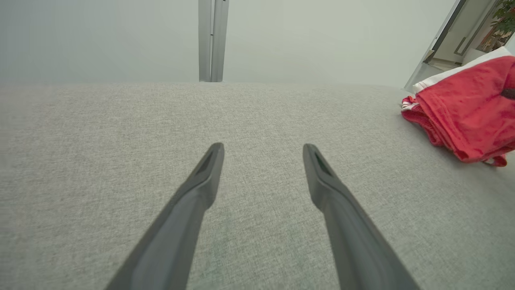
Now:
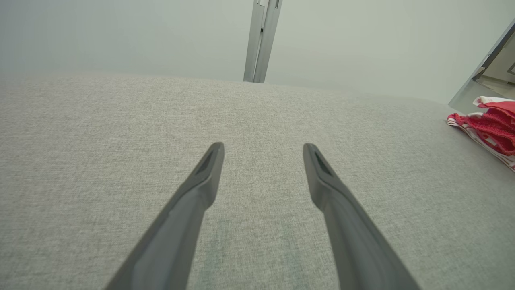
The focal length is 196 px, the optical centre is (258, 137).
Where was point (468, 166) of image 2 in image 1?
[423, 149]
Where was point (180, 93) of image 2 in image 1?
[106, 103]
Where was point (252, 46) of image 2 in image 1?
[205, 44]
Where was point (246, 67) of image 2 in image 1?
[201, 66]
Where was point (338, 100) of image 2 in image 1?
[292, 94]
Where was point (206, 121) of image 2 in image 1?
[132, 134]
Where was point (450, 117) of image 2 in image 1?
[405, 100]
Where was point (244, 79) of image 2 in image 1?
[200, 78]
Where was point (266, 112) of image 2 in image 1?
[209, 115]
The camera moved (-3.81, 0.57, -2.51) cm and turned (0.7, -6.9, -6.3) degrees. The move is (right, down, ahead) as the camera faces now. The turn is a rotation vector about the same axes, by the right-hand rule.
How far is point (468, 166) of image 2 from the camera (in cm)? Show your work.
Same point in image 1: (423, 149)
Lens distortion: too large to triangulate
Depth by eye ≈ 26.3 cm
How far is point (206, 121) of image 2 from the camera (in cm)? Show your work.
Same point in image 1: (132, 134)
Lens distortion: small
Corrected for the turn = (132, 134) rotated by (-0.7, 6.9, 6.3) degrees = (164, 125)
Shift in x = 164 - 206 = -42 px
Pixels from centre = 164 - 258 = -94 px
Depth = (focal length · move right - pixels from centre · move ahead) / shift = (196 · (-3.81) - (-94) · (-2.51)) / (-42) = (-746.76 - 235.94) / (-42) = -982.7 / (-42) = 23.4 cm
